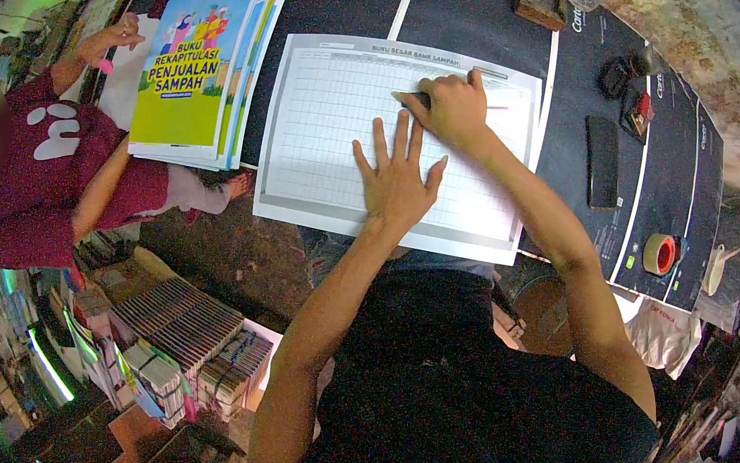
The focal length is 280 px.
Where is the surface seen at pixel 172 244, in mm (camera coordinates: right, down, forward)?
(-1121, 93, 1297)

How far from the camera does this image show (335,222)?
43.8cm

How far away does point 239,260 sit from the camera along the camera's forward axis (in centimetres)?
137.2

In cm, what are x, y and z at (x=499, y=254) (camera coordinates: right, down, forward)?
(21.1, 3.9, 42.1)

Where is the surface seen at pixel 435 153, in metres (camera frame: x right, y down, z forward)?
(0.099, -0.116, 0.403)

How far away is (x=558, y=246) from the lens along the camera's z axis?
325 millimetres

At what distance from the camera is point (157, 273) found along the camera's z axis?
1.226 metres

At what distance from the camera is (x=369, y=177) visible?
0.408 metres

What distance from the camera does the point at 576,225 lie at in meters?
0.312

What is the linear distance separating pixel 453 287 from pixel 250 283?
1.201m

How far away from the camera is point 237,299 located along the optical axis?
1.376 meters

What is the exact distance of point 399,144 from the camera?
39.4 cm

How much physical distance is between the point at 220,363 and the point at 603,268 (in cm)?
132.4

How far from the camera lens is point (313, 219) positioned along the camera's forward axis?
437 mm
